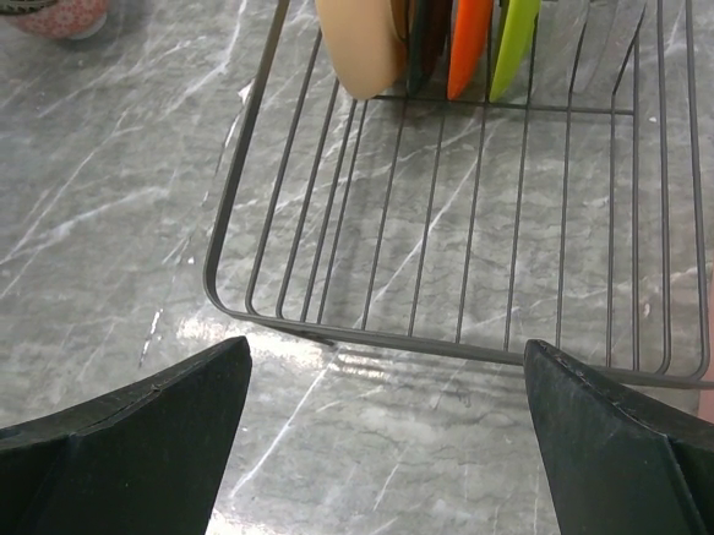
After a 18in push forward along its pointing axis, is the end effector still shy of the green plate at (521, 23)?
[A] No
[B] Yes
A
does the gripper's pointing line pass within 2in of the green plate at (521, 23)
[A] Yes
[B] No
B
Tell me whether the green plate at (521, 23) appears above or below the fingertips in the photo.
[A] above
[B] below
A
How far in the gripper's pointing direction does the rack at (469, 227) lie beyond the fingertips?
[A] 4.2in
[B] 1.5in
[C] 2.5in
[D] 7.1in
D
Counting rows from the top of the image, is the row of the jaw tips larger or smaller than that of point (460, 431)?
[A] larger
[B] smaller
B
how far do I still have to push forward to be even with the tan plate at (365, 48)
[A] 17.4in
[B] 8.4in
B
